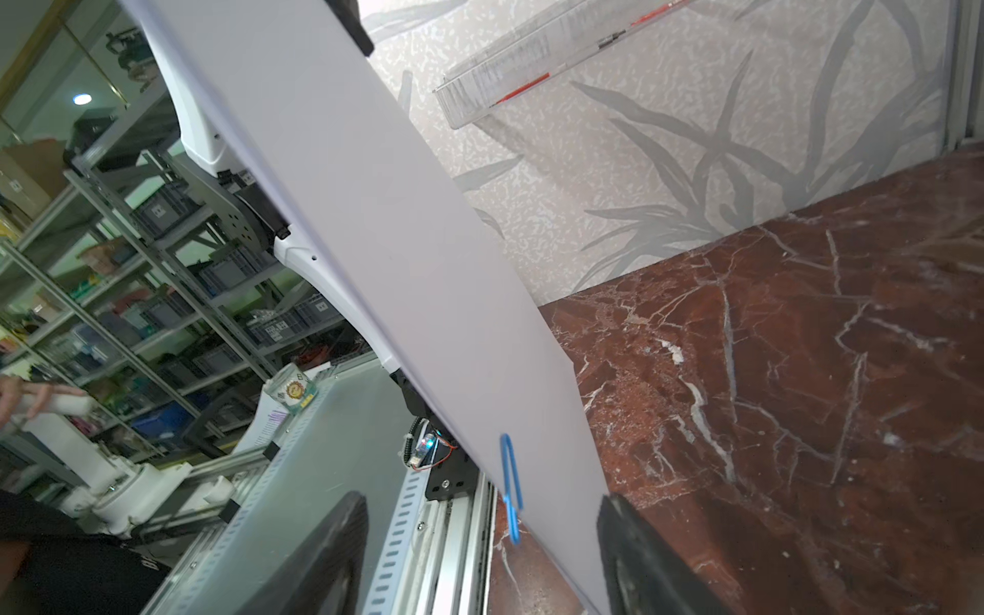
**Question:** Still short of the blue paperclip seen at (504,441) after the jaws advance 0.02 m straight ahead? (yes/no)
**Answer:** Yes.

